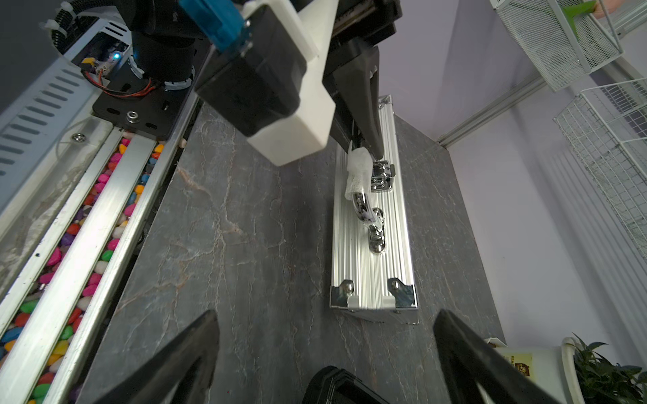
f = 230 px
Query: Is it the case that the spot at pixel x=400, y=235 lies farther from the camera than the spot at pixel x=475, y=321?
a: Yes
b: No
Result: b
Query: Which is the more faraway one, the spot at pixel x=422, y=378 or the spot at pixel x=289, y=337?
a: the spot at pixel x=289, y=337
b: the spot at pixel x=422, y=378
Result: b
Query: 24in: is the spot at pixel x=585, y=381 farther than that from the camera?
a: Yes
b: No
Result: b
